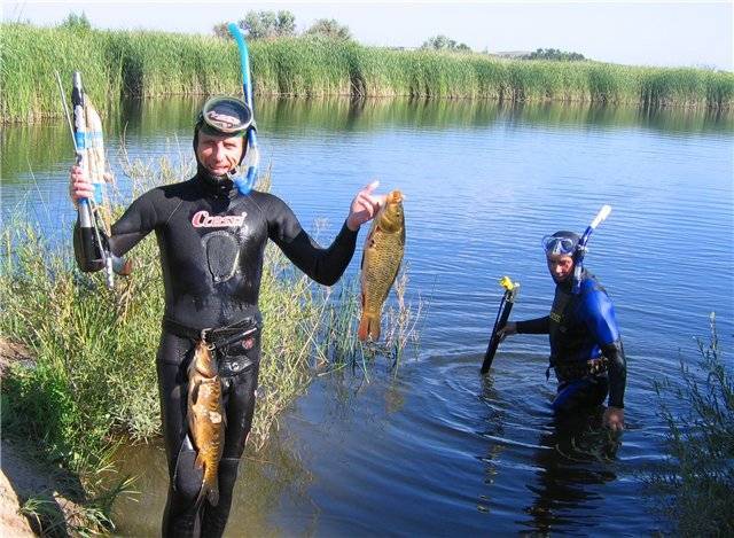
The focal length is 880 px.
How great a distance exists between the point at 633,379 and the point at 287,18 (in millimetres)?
70017

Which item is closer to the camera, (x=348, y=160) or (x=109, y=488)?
(x=109, y=488)

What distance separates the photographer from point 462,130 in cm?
3048

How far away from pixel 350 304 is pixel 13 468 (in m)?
3.99

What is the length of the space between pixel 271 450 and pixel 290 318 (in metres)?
1.00

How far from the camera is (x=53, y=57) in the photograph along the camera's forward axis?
875 inches

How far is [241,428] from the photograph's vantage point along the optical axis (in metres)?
4.40

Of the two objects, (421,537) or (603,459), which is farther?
(603,459)

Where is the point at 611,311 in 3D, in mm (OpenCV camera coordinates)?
(1949, 338, 7000)

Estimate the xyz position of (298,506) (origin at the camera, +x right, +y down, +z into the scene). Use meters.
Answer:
(-0.46, 1.59, 5.90)

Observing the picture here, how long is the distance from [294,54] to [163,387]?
34834mm

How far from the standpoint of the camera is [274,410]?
6.38m

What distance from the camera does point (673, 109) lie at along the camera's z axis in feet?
159

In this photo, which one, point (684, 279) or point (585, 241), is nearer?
point (585, 241)

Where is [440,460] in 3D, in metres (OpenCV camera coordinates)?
(0.58, 1.50, 6.91)

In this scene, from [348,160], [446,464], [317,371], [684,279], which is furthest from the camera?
[348,160]

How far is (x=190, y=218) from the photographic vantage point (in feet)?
14.2

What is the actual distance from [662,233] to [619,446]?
913 cm

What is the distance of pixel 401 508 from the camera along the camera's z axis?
607 cm

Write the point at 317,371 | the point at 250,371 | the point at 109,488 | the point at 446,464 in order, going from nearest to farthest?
the point at 250,371 → the point at 109,488 → the point at 446,464 → the point at 317,371

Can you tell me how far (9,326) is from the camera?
6.61 meters

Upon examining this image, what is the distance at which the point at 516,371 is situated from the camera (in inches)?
358

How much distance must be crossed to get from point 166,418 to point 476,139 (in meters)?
24.4
